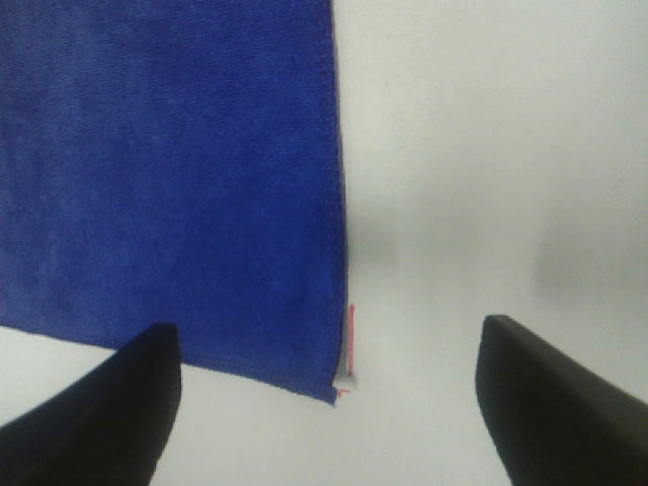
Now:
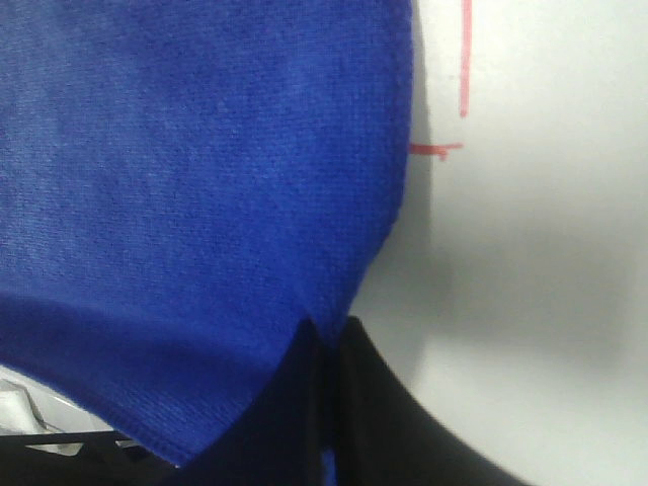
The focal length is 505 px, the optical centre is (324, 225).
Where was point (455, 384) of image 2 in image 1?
out of view
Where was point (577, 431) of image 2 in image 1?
out of view
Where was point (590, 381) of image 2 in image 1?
out of view
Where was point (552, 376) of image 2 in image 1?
out of view
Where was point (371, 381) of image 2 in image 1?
on the gripper
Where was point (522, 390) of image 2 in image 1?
out of view
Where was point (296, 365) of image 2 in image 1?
on the gripper
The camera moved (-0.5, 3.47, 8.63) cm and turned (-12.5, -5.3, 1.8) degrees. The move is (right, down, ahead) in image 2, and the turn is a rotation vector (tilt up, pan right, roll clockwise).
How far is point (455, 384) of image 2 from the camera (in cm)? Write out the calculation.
Match in image 1: out of view, so can't triangulate
Depth ≈ 13.3 cm
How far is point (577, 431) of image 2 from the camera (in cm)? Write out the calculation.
Match in image 1: out of view, so can't triangulate
Depth ≈ 12.4 cm
